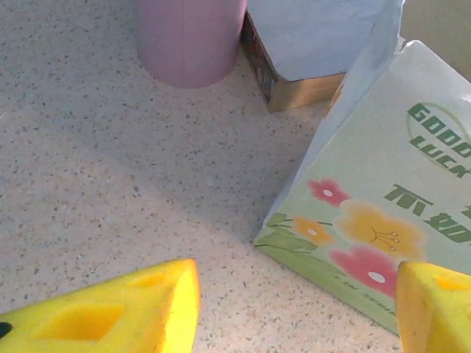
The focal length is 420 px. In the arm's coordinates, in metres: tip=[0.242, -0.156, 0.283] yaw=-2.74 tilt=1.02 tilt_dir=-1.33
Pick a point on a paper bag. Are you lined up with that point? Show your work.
Paper bag: at (416, 170)
Going straight down, the gripper lands at: (211, 344)
Gap right in the picture ≈ 0.067 m
Gap up in the picture ≈ 0.060 m
Picture right, in the arm's axes = (cos(yaw), sin(yaw)) = (cos(-2.74), sin(-2.74)) = (-0.920, -0.391)
Picture up, in the arm's axes = (-sin(yaw), cos(yaw)) = (0.391, -0.920)
Move = gap right * picture right + gap up * picture up = 0.067 * (-0.920, -0.391) + 0.060 * (0.391, -0.920) = (-0.038, -0.081) m
Goal = tip + move = (0.242, -0.156) + (-0.038, -0.081) = (0.204, -0.237) m
Distance to move = sqrt((-0.038)^2 + (-0.081)^2) = 0.089 m
Lined up (within 0.02 m)? 0.089 >= 0.02, so no
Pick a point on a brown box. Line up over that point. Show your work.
Brown box: at (282, 94)
Going straight down, the gripper lands at: (211, 344)
Gap right in the picture ≈ 0.043 m
Gap up in the picture ≈ 0.215 m
Picture right, in the arm's axes = (cos(yaw), sin(yaw)) = (cos(-2.74), sin(-2.74)) = (-0.920, -0.391)
Picture up, in the arm's axes = (-sin(yaw), cos(yaw)) = (0.391, -0.920)
Move = gap right * picture right + gap up * picture up = 0.043 * (-0.920, -0.391) + 0.215 * (0.391, -0.920) = (0.045, -0.215) m
Goal = tip + move = (0.242, -0.156) + (0.045, -0.215) = (0.287, -0.371) m
Distance to move = sqrt(0.045^2 + (-0.215)^2) = 0.220 m
Lined up already (within 0.02 m)? 0.220 >= 0.02, so no
